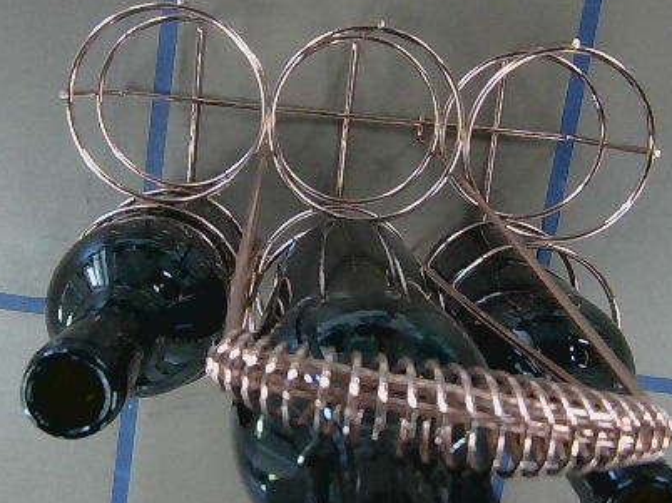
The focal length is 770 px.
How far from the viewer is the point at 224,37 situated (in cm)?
43.5

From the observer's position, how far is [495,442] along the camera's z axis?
5.84 inches

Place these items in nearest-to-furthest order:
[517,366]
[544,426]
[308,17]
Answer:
[544,426] < [517,366] < [308,17]

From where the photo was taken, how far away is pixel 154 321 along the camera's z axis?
274 mm

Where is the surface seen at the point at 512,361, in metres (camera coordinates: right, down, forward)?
(0.070, 0.044, 0.308)

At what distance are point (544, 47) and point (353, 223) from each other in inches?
7.03

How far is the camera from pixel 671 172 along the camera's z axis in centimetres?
46.4

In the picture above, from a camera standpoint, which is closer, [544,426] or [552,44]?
[544,426]

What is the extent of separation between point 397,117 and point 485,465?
32.2 centimetres

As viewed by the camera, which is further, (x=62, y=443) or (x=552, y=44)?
(x=62, y=443)

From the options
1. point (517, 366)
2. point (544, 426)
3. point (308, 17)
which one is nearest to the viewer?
point (544, 426)

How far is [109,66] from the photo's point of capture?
43.7cm

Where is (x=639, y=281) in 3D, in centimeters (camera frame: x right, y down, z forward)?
(18.7, 1.8, 47.9)

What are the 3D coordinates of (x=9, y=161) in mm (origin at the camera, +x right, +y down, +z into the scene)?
(-190, -52, 445)

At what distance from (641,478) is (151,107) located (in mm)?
326

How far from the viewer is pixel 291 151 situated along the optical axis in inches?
17.73

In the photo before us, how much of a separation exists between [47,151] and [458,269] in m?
0.246

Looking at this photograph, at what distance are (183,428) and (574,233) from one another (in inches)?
10.63

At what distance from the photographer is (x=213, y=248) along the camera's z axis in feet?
1.091

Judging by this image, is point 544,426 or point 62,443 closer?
point 544,426

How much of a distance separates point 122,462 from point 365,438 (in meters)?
0.377

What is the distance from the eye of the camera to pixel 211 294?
0.306 metres

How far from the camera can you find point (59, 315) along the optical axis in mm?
295
